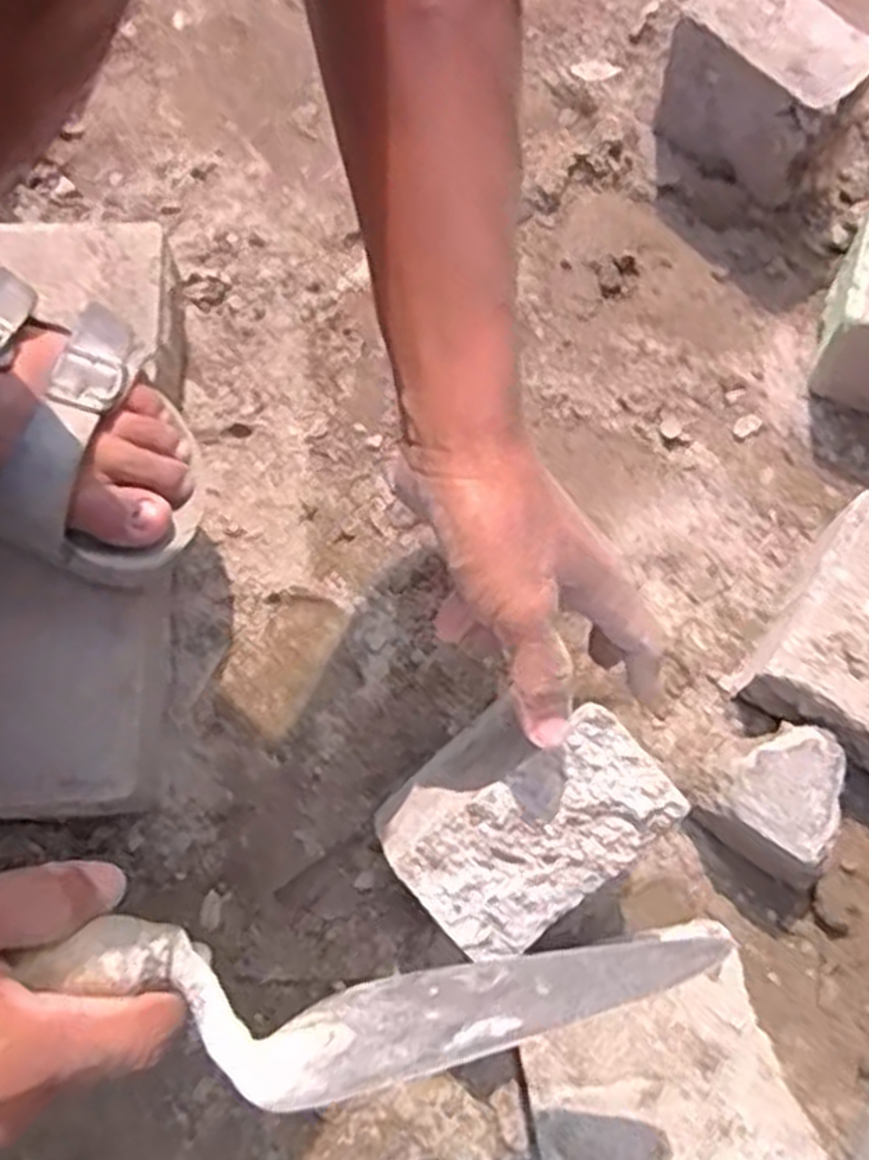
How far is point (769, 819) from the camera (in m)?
0.48
